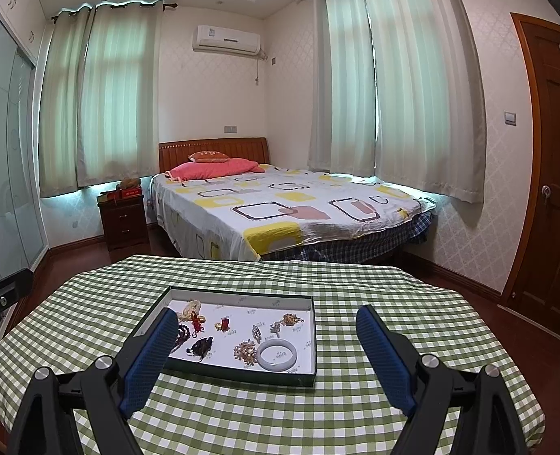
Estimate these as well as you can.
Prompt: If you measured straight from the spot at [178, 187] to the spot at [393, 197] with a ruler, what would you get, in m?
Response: 1.527 m.

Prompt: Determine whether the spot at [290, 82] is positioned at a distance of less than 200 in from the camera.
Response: Yes.

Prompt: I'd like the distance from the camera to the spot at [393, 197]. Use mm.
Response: 1499 mm.

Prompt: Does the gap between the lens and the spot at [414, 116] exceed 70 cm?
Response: Yes.

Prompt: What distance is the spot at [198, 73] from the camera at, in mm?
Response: 2406 mm.

